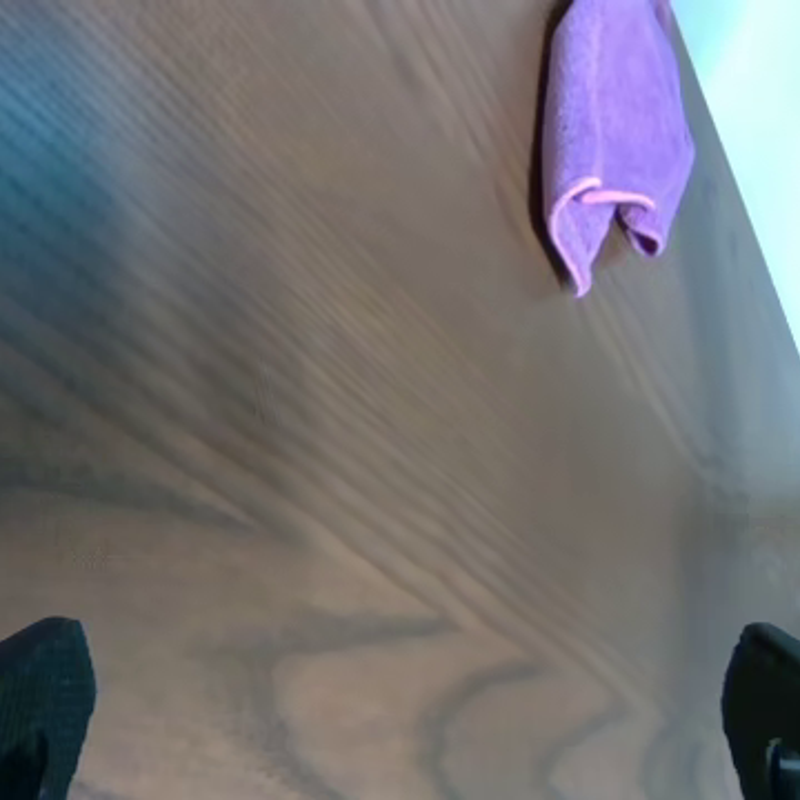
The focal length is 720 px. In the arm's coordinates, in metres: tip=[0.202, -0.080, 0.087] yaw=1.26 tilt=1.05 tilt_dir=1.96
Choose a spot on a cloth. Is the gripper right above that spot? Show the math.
Cloth: pixel (621, 152)
Spot straight below the gripper: (20, 592)
Offset right in the picture ≈ 0.285 m
Offset up in the picture ≈ 0.210 m
Picture right, in the arm's axes = (cos(yaw), sin(yaw)) = (cos(1.26), sin(1.26)) = (0.306, 0.952)
Picture up, in the arm's axes = (-sin(yaw), cos(yaw)) = (-0.952, 0.306)
Move = offset right × picture right + offset up × picture up = 0.285 × (0.306, 0.952) + 0.210 × (-0.952, 0.306) = (-0.113, 0.336) m
Goal = tip + move = (0.202, -0.080) + (-0.113, 0.336) = (0.089, 0.256) m
Distance to move = √((-0.113)² + 0.336²) = 0.354 m
Lined up (within 0.02 m)? 0.354 ≥ 0.02, so no
